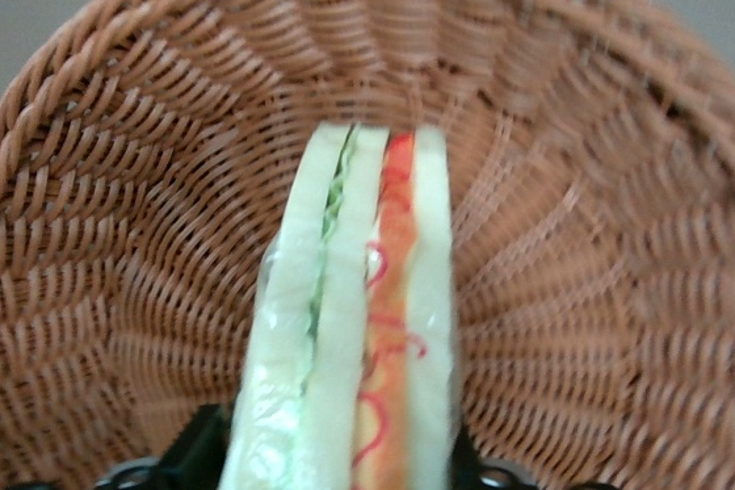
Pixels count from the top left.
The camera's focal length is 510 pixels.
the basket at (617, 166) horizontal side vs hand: right
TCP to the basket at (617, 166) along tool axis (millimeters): 27
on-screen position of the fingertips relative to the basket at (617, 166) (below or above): below
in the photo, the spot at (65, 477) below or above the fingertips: below
